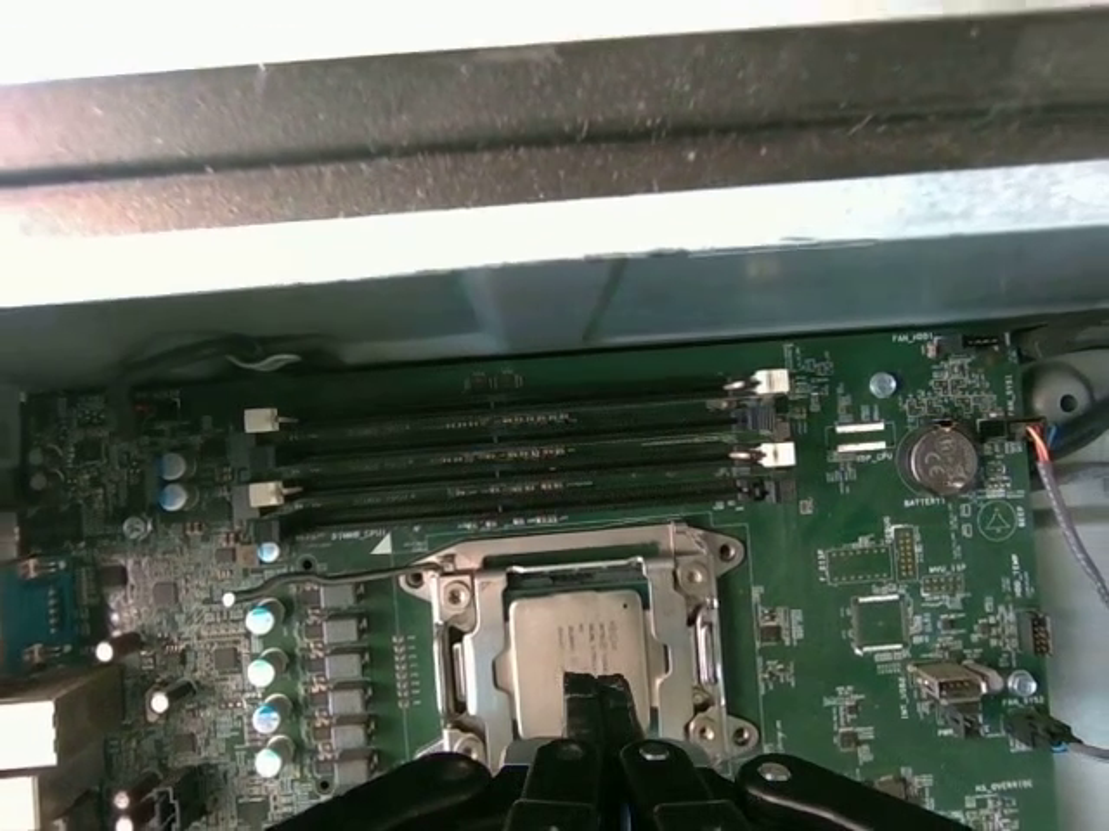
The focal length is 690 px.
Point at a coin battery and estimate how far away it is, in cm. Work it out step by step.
Position in the image: (940, 459)
Opposite edges: (899, 474), (977, 448)
Size in the image = sqrt((977 - 899)^2 + (474 - 448)^2) = 82 px
Physical size ≈ 2.4 cm
Distance from the camera = focal length * physical size / size in the image = 690 * 2.4 / 82 = 20.2 cm
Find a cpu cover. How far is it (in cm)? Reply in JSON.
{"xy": [570, 556], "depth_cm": 20.4}
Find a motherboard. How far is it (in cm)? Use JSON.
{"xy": [867, 573], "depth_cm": 20.8}
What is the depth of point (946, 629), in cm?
20.8
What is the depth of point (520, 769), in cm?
10.8
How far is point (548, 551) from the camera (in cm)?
20.4
